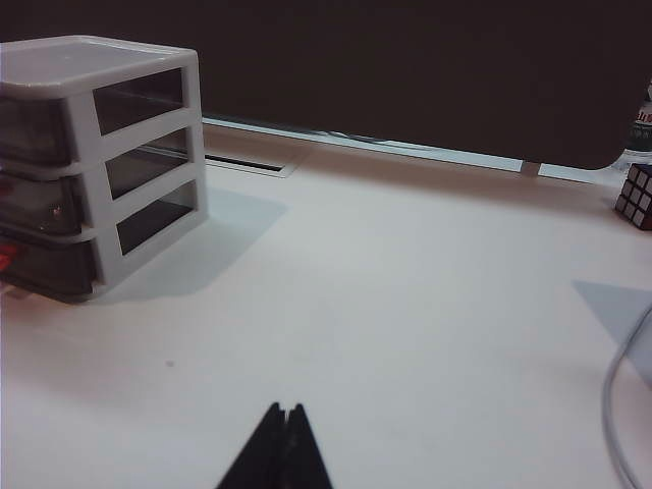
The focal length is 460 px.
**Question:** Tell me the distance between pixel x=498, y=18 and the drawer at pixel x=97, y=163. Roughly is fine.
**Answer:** around 0.45 metres

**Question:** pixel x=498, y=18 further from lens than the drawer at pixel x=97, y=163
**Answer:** yes

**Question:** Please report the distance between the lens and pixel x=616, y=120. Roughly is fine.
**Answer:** around 0.56 metres

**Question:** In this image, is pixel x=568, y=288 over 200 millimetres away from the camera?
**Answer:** yes

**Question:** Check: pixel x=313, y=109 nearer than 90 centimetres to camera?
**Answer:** yes

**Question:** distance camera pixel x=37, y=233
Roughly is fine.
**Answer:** around 0.32 metres

